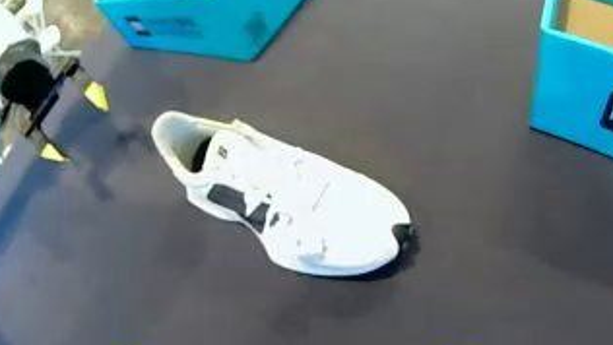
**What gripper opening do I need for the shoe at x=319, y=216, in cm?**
9.7 centimeters

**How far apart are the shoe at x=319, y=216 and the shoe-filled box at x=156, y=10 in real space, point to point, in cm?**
47.5 centimeters

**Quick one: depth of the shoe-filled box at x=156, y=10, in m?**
0.588 meters

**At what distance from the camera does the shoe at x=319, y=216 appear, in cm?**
37.1 centimeters

